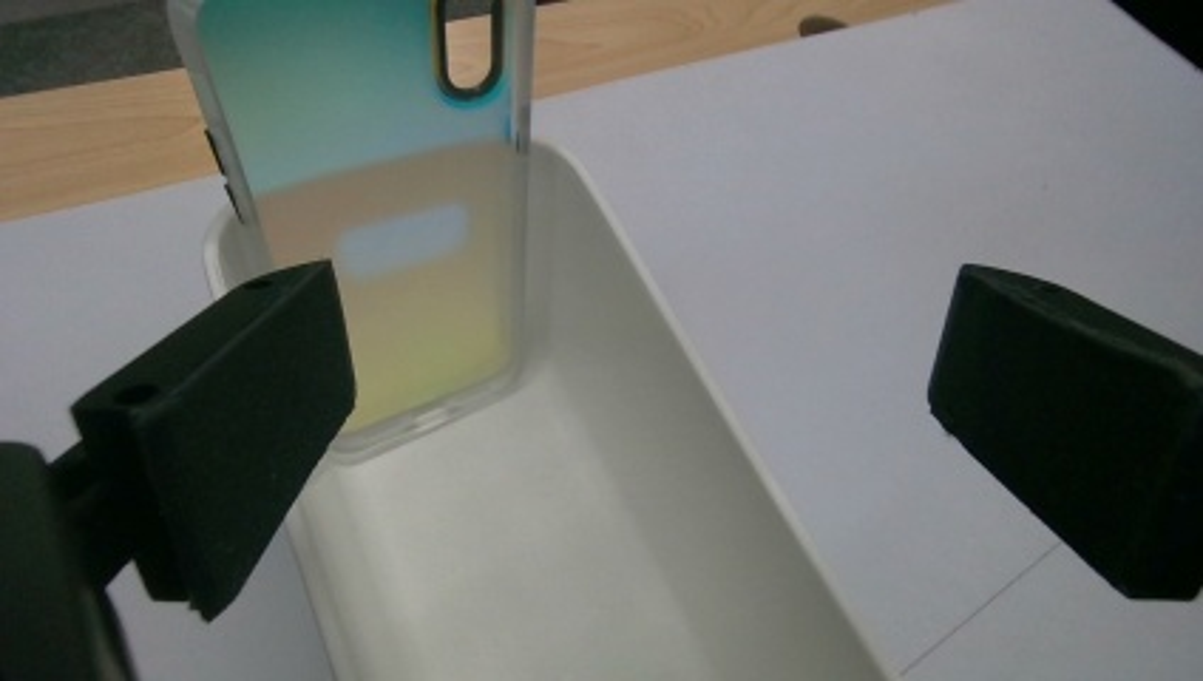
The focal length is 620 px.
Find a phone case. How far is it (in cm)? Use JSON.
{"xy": [378, 214], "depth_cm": 17.3}
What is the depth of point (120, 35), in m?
1.157
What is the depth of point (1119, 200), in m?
0.370
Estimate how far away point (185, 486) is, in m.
0.059
